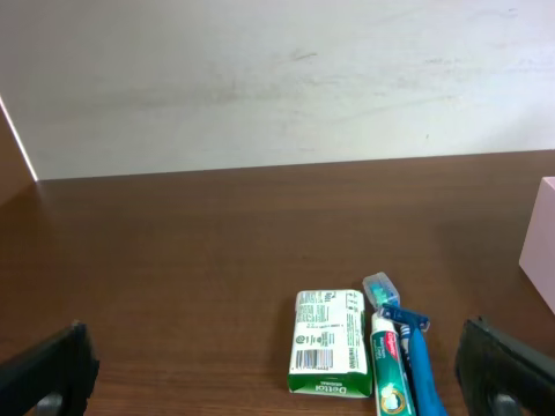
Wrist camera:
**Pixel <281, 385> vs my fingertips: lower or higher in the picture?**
Lower.

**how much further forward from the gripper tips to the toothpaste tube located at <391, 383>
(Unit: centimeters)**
Roughly 10 cm.

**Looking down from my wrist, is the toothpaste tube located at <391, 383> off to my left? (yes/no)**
No.

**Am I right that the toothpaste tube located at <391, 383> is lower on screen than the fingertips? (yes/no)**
Yes.

